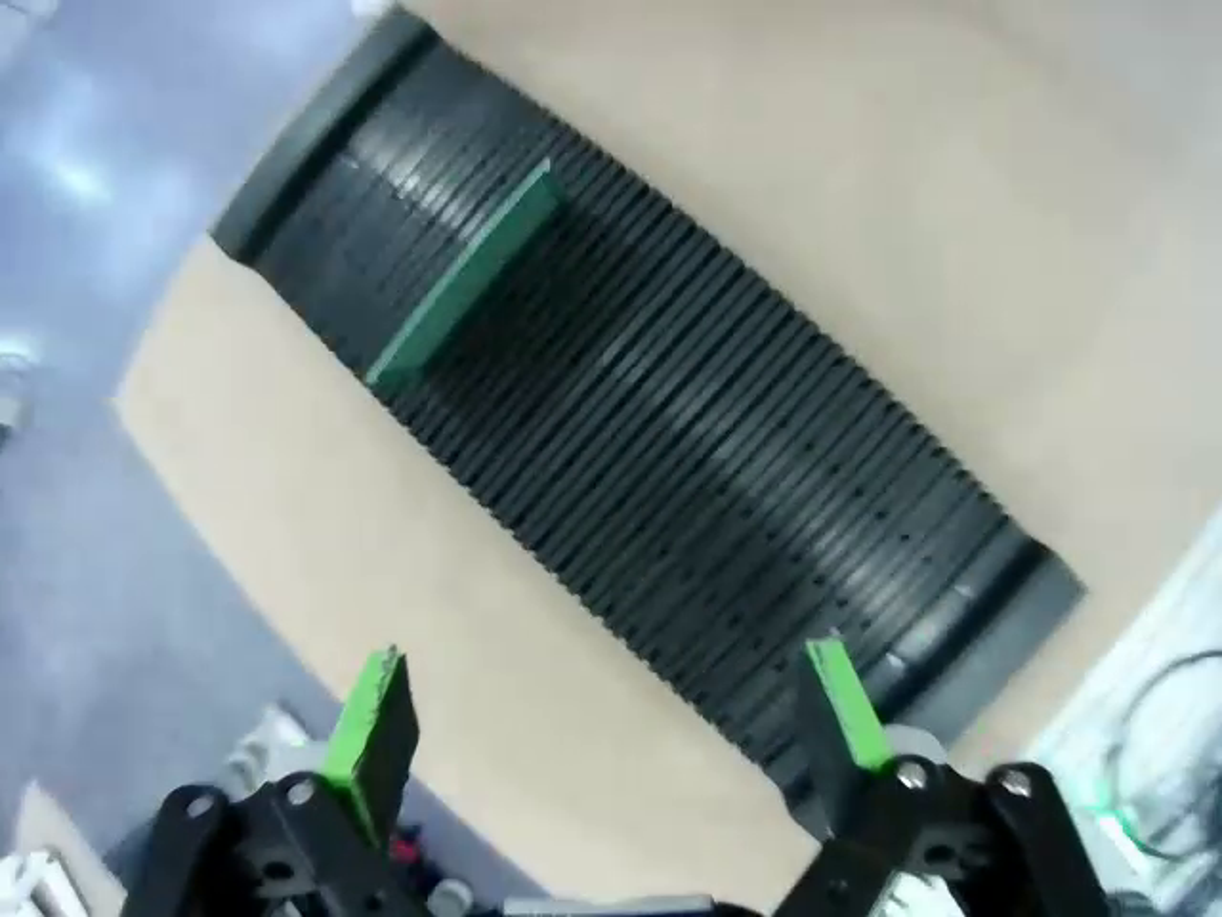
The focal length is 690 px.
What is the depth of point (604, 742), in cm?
35.0
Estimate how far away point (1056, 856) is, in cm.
8.1
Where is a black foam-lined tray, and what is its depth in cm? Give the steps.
Pixel: (652, 419)
Opposite edges: (522, 542), (765, 281)
Span in pixels = √((765 − 522)² + (542 − 281)²) = 357 px
Real span ≈ 17.6 cm
Distance from the camera = focal length × real span ÷ span in pixels = 690 × 17.6 ÷ 357 = 34.0 cm
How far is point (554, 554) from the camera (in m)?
0.340
